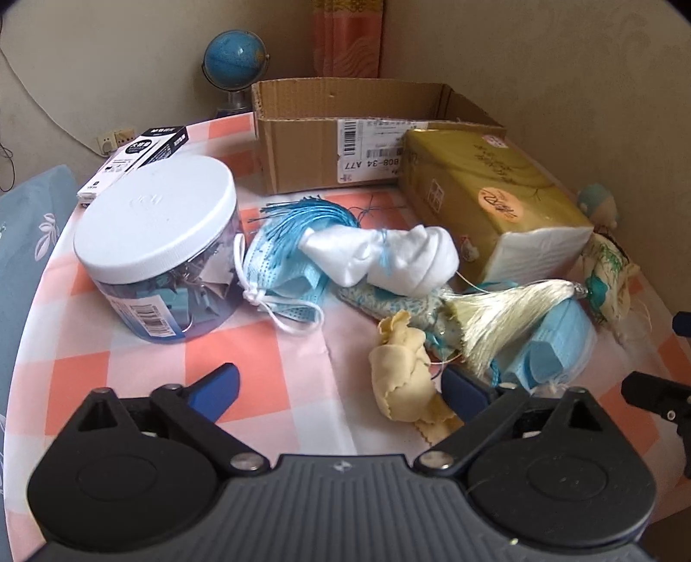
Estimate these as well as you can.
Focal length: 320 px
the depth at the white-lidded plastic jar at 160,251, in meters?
About 0.124 m from the camera.
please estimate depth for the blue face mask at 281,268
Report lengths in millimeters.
Somewhere near 168 mm.
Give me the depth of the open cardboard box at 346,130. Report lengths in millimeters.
Somewhere near 222 mm.
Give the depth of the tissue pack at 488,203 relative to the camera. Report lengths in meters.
Roughly 0.165 m from the viewpoint.
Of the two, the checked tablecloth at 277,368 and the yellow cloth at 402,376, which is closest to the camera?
Pretty sure it's the yellow cloth.
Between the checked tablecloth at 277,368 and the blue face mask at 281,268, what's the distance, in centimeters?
The distance is about 5.2 cm.
